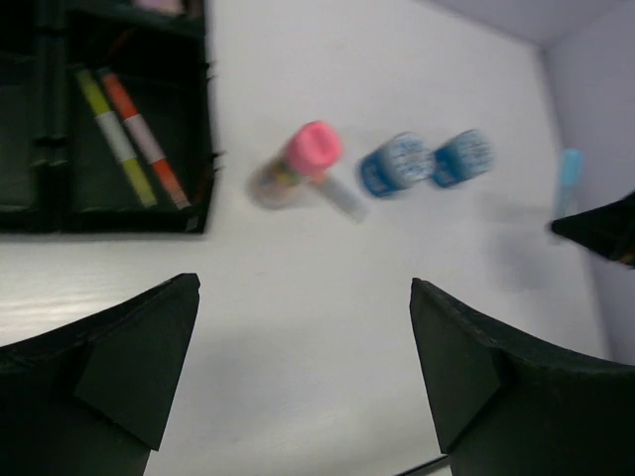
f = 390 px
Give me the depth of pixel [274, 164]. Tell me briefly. From the lens, pixel [274, 164] is about 14.5 in away.
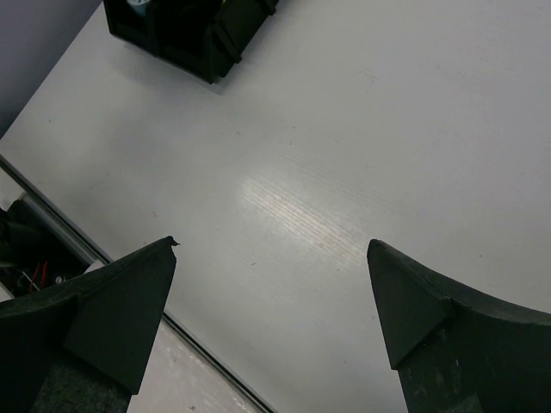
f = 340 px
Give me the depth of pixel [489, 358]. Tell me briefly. From the lens, pixel [489, 358] is about 2.4 in away.
